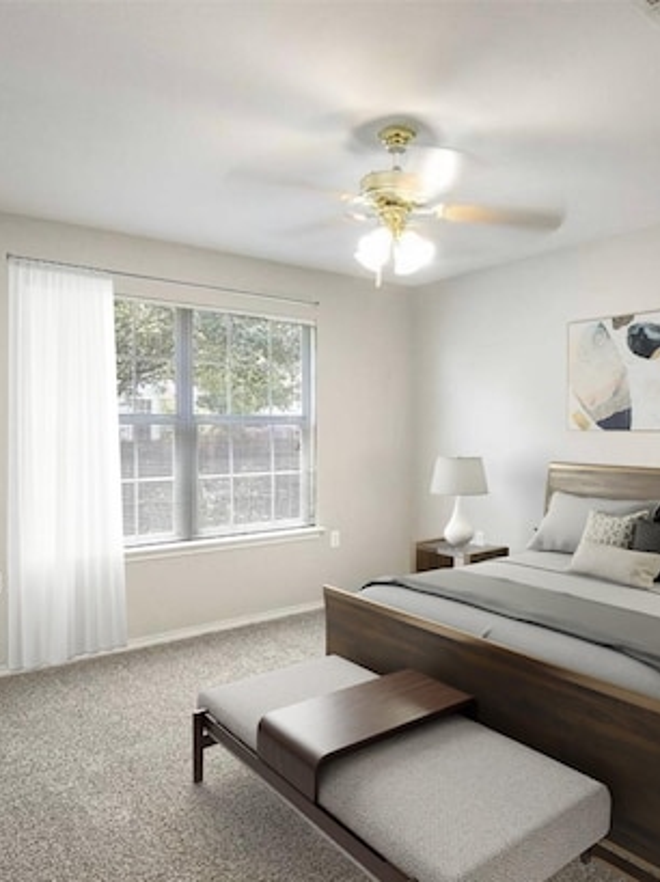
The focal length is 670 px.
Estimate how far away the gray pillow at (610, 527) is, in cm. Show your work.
Edges: (586, 517), (647, 517)
Physical size: about 31.4 cm
Size in the image = 647 - 586 = 61 px
Distance from the camera = focal length * physical size / size in the image = 670 * 31.4 / 61 = 344.9 cm
